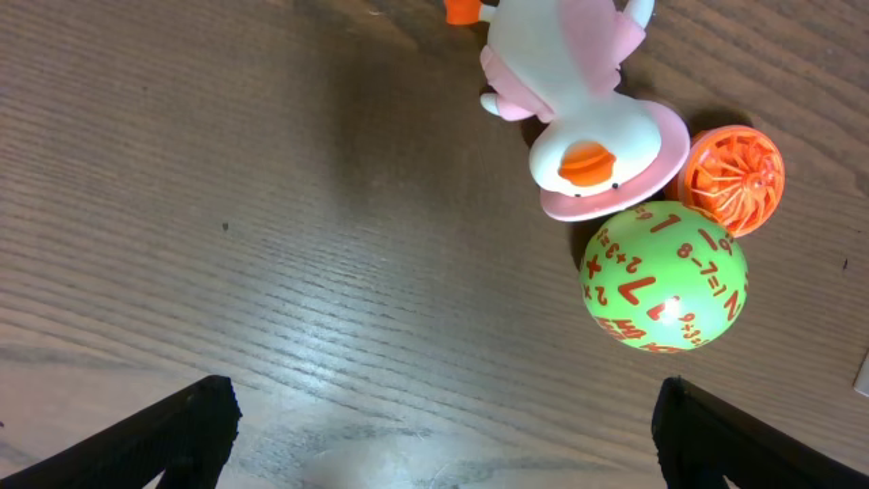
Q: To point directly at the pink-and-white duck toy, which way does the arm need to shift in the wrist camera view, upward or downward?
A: Up.
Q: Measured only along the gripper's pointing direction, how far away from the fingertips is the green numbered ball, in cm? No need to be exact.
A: 7 centimetres.
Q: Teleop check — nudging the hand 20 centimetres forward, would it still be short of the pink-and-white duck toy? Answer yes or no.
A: No.
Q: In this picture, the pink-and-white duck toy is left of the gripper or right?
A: Right.
